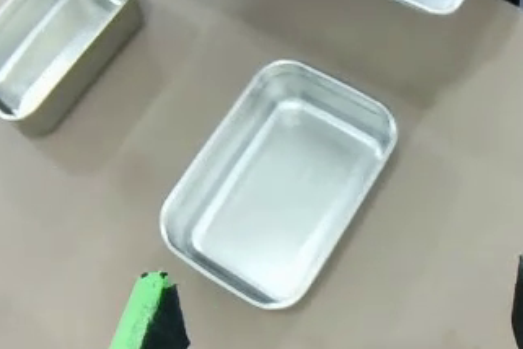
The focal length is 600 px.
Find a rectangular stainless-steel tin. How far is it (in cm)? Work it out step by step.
Location: (266, 199)
Opposite edges: (215, 279), (338, 81)
Size in the image = sqrt((338 - 215)**2 + (279 - 81)**2) = 233 px
Physical size ~ 19.2 cm
Depth = focal length * physical size / size in the image = 600 * 19.2 / 233 = 49.4 cm
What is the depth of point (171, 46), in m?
0.57
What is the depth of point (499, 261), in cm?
47.2
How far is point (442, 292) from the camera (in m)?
0.47
